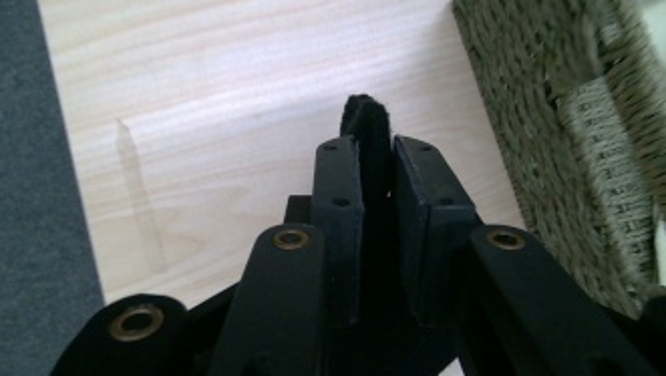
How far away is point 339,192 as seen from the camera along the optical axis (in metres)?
0.090

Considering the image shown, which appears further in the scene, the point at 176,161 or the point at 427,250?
the point at 176,161

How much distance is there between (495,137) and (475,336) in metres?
0.188

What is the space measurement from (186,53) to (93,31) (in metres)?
0.056

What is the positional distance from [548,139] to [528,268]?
0.145 metres

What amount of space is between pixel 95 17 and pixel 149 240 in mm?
135

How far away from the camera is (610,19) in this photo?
13.5 cm

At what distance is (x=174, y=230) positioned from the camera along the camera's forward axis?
0.240 m

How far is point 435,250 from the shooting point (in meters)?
0.085

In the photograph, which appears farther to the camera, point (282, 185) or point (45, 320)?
point (45, 320)

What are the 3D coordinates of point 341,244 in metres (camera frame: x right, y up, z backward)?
(0.002, -0.011, -0.086)

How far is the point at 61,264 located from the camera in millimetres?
837

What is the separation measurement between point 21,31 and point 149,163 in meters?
0.891

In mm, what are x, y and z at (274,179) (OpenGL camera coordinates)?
(-32, 5, -243)

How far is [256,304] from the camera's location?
2.43 inches

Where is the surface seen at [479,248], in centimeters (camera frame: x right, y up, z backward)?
(2.5, -1.0, -7.4)

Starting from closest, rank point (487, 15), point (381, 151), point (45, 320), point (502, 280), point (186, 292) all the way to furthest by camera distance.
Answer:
1. point (502, 280)
2. point (381, 151)
3. point (487, 15)
4. point (186, 292)
5. point (45, 320)

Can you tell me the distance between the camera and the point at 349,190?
0.297 feet

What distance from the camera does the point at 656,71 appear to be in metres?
0.128

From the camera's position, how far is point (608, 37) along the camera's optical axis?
0.453ft

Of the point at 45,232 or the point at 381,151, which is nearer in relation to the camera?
the point at 381,151

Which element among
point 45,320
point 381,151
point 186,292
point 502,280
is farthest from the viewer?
point 45,320

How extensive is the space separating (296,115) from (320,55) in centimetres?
3.8
